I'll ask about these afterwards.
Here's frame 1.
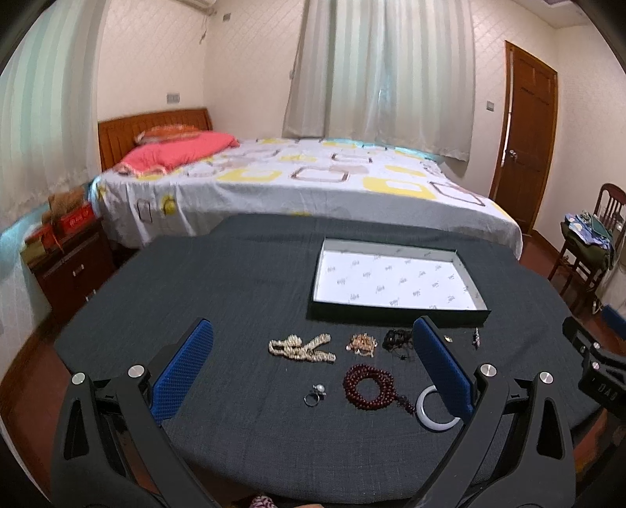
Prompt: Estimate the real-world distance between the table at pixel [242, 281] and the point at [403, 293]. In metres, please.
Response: ~0.305 metres

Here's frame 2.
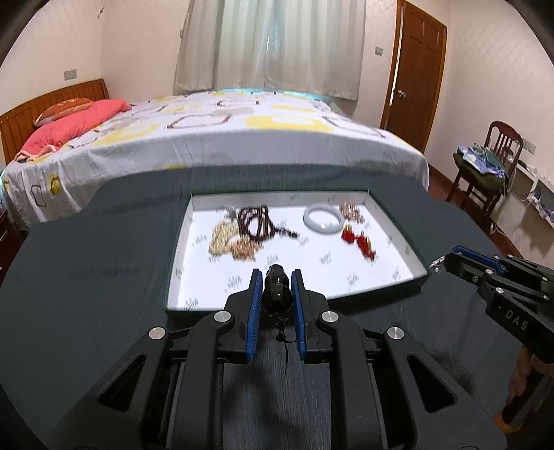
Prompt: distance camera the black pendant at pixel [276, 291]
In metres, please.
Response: Roughly 0.110 metres from the viewpoint.

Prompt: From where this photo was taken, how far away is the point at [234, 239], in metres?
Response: Depth: 0.305 metres.

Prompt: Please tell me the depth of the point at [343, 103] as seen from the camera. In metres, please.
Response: The camera is 1.787 metres from the point at [343, 103].

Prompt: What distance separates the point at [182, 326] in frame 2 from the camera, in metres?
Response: Close to 0.197 metres.

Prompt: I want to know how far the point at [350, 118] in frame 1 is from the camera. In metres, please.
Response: 1.810 metres, roughly.

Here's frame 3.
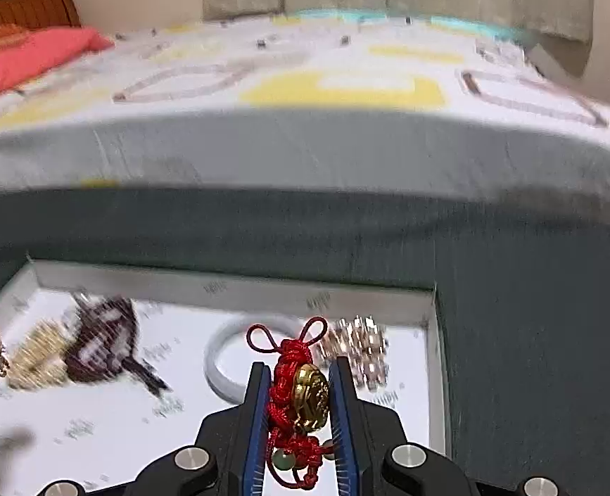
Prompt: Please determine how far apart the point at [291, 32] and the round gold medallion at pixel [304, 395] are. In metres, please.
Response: roughly 1.311 metres

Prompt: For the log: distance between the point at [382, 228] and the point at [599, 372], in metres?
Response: 0.240 metres

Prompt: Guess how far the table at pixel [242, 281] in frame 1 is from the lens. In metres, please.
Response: Its depth is about 0.446 metres.

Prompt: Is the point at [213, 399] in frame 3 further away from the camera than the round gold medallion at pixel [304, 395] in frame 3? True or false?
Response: true

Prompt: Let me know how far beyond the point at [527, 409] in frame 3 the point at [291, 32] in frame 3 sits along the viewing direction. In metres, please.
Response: It's 0.992 metres farther away.

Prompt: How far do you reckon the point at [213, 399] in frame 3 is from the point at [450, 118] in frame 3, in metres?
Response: They're about 0.371 metres apart.

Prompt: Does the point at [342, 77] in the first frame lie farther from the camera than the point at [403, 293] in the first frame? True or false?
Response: true

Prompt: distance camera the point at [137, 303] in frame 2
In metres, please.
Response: It's 0.206 metres away.

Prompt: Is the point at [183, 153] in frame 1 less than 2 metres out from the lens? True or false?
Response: true

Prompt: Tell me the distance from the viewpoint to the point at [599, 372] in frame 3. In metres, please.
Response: 0.241 metres from the camera.

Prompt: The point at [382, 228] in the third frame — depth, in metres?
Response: 0.413 metres, roughly.

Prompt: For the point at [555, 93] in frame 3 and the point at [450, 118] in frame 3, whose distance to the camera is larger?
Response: The point at [555, 93] in frame 3 lies farther out.

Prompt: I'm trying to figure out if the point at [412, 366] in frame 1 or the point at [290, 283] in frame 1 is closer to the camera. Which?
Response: It looks like the point at [412, 366] in frame 1 is nearer.

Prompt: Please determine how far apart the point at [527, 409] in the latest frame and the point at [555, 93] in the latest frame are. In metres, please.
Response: Straight line: 0.606 metres.

